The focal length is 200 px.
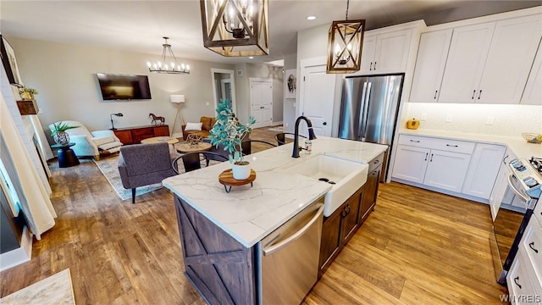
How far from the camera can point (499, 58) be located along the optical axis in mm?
2461

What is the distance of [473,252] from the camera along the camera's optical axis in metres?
1.91

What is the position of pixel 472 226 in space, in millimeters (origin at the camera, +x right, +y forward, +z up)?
(2303, 2277, -849)

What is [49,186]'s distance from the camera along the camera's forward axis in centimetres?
302

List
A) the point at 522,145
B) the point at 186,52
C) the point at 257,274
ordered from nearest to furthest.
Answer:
the point at 257,274
the point at 522,145
the point at 186,52

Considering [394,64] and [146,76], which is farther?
[146,76]

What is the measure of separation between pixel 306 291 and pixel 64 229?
8.95ft

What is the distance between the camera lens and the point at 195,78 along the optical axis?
707cm

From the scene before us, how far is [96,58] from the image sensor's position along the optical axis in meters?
5.14

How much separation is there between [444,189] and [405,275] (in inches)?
79.6

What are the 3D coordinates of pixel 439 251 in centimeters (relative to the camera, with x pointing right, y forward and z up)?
(164, 193, -96)

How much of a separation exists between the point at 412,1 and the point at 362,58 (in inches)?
33.6

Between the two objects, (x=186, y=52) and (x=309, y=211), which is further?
(x=186, y=52)

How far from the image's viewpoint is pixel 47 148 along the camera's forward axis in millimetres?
4488

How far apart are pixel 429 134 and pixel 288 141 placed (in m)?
3.26

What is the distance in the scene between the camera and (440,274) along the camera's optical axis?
5.49 feet

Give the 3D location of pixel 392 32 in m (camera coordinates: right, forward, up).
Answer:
(1.80, 2.94, 1.77)

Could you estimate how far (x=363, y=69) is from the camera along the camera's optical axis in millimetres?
3252

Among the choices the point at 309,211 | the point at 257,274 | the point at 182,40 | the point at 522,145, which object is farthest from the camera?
the point at 182,40

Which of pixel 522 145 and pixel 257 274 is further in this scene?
pixel 522 145

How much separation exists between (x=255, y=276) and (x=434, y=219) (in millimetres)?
2479

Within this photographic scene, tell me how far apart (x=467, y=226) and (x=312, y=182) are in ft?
7.37

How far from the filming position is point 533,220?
4.40ft
